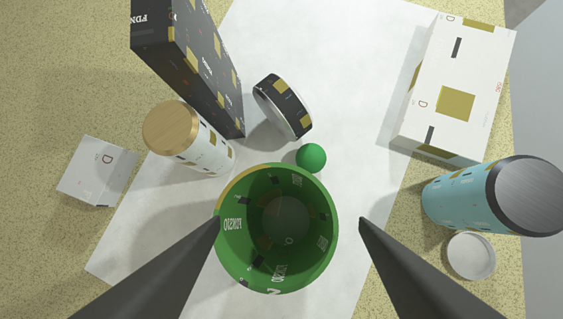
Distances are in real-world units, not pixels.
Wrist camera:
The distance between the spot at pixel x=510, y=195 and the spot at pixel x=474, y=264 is 14.5 cm.
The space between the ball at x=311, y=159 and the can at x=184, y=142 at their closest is 8.3 cm.
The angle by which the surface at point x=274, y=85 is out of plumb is 74°.
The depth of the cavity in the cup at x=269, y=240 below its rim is 13.7 cm.
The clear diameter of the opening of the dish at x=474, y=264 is 5.2 cm.
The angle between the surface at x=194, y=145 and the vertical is 1°.
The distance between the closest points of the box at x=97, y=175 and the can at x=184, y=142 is 8.9 cm.
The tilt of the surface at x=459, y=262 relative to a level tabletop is 0°.
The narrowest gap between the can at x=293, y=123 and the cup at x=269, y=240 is 5.4 cm.
